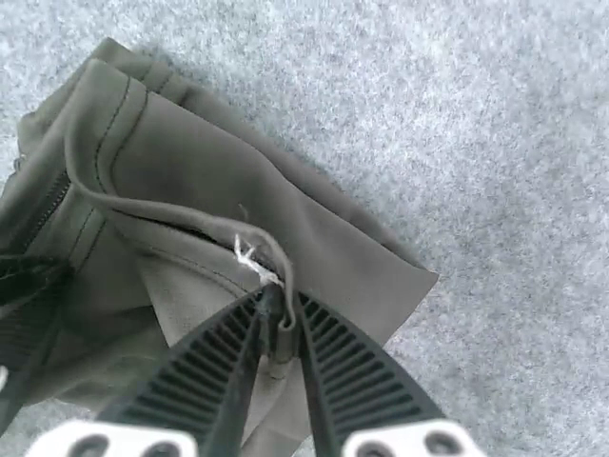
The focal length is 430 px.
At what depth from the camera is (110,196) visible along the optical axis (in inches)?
5.82

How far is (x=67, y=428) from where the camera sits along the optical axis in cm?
7.2

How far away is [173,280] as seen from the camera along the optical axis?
164 millimetres

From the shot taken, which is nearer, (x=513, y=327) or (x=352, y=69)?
(x=352, y=69)

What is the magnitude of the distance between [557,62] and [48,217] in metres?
0.229

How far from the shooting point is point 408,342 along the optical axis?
223mm

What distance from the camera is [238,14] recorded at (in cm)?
18.3

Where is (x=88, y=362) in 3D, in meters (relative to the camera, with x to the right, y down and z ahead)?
(-0.092, 0.054, 0.176)

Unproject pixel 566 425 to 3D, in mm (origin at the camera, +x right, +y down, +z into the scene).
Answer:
(143, 111, 242)

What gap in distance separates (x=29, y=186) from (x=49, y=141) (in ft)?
0.059

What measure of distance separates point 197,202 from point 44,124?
0.197ft

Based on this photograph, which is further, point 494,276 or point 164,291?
point 494,276

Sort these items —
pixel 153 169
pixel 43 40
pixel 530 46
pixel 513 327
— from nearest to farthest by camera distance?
pixel 153 169
pixel 43 40
pixel 530 46
pixel 513 327

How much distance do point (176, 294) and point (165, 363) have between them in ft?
0.247

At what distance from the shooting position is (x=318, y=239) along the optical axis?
0.177m

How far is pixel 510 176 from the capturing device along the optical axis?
0.688 ft

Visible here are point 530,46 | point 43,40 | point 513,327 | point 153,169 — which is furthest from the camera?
point 513,327

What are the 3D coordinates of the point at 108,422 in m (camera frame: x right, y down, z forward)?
(-0.036, 0.034, 0.076)

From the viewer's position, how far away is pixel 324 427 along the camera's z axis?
0.085 m

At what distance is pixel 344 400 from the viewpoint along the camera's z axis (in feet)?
0.287

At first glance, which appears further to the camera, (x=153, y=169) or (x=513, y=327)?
(x=513, y=327)

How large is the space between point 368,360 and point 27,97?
0.178 meters

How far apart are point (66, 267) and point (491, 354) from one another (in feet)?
0.677
